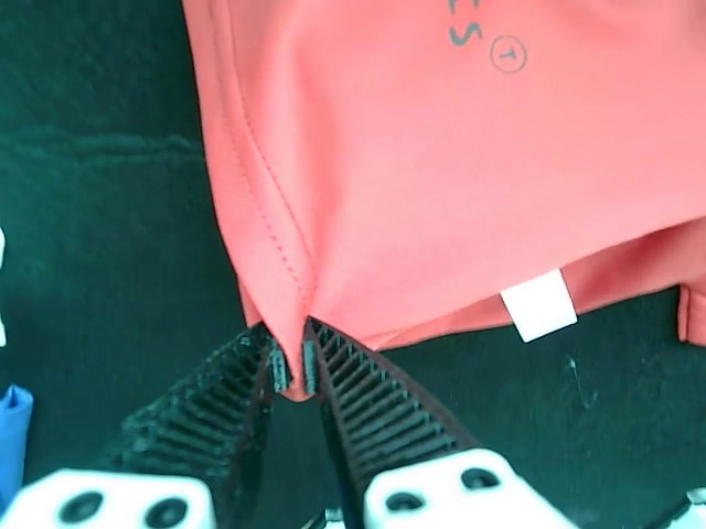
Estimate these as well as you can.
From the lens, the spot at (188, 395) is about 9.5 centimeters away.
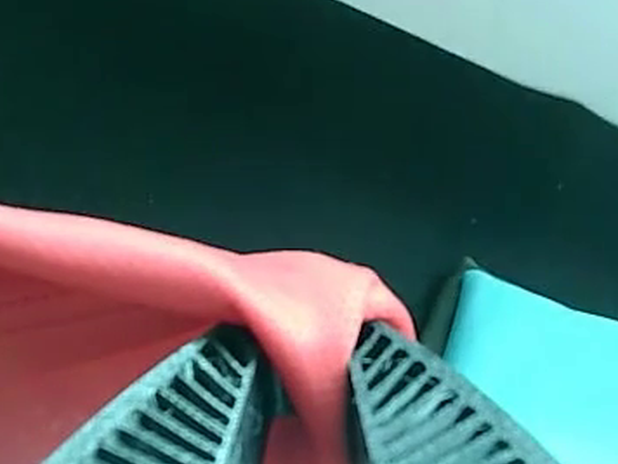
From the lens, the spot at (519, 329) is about 38.9 centimeters away.
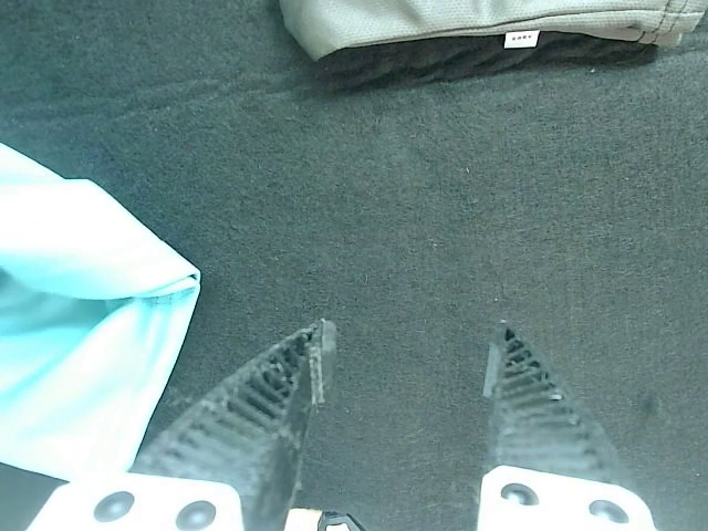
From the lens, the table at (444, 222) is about 23.9 centimeters away.
